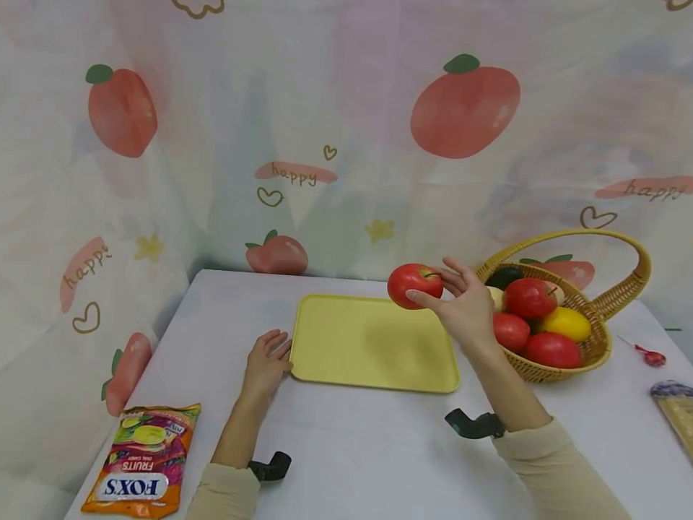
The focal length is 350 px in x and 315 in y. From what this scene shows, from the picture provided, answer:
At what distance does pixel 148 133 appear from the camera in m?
0.597

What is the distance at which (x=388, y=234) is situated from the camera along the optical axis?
0.730 metres

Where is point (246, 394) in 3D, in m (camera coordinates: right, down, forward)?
(-0.152, 0.227, 0.514)

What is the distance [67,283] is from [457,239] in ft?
2.224

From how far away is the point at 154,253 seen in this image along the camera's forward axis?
0.653 meters

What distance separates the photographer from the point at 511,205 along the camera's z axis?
0.679m

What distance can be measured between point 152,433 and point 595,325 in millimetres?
782

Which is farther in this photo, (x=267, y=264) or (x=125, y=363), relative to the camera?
(x=267, y=264)

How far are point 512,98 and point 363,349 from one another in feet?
1.681

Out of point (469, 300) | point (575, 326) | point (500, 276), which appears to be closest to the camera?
point (469, 300)

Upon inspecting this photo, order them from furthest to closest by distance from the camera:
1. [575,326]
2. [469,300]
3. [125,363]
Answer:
[575,326]
[125,363]
[469,300]

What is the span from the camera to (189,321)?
0.730 meters

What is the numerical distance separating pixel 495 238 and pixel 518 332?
0.208 metres

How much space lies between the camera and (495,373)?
44.1 centimetres

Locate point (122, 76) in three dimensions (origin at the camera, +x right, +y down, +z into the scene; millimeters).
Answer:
(-359, -328, 522)

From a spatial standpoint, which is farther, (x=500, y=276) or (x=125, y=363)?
(x=500, y=276)

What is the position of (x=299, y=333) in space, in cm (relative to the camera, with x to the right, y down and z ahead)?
(-9.5, 16.2, 68.5)

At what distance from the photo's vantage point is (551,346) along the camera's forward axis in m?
0.624

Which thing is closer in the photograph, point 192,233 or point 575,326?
point 575,326

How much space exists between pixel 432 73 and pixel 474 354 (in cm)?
42.4

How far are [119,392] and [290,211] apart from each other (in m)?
0.482

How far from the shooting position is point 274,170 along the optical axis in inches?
25.33

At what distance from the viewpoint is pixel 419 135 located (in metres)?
0.576
